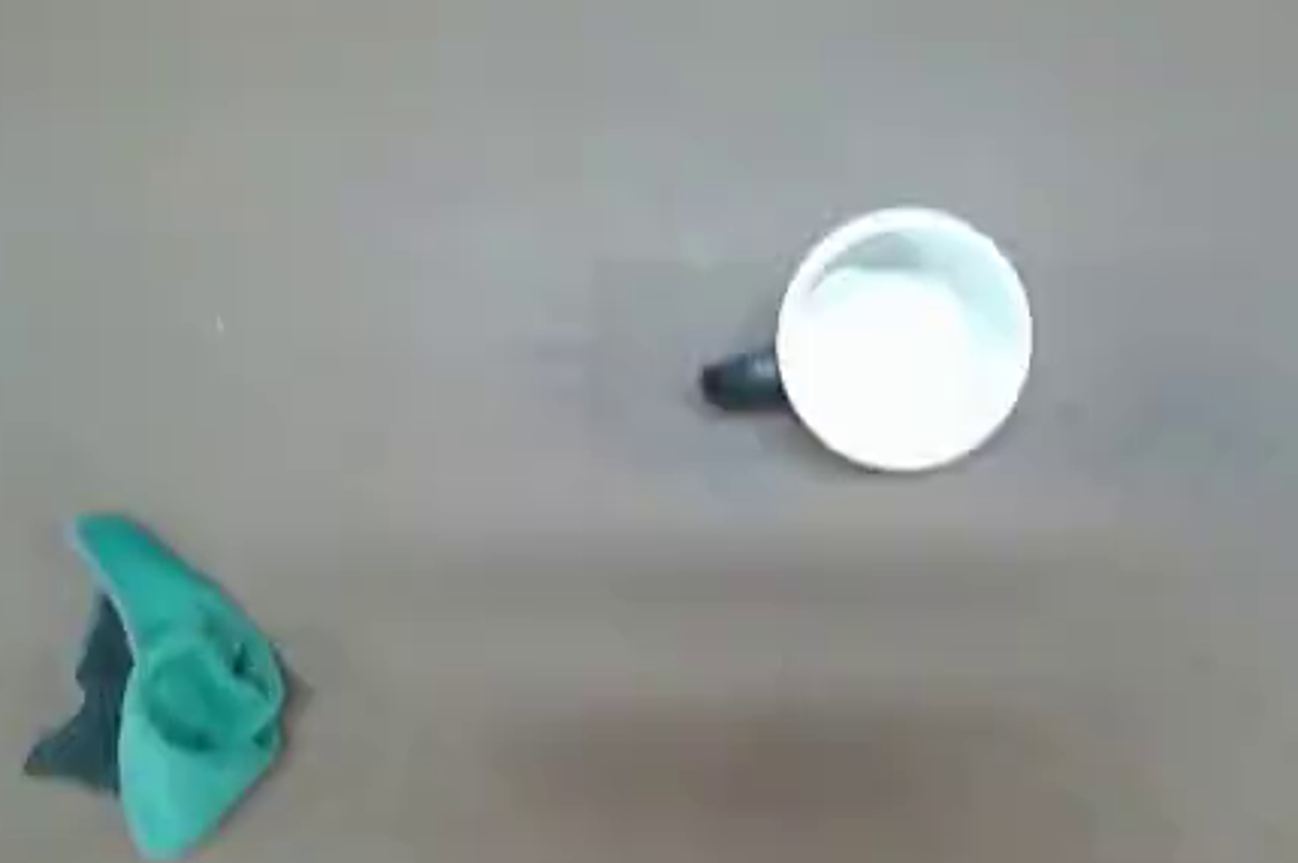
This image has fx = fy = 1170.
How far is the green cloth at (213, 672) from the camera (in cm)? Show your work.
Real span ~ 6.4 cm
Edge pixels: (124, 688), (276, 661)
Span in pixels = sqrt((276 - 124)**2 + (688 - 661)**2) = 154 px
Depth = focal length * real span / span in pixels = 1170 * 6.4 / 154 = 48.6 cm
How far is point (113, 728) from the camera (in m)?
0.545
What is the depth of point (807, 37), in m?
0.498
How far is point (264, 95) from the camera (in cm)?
50.6
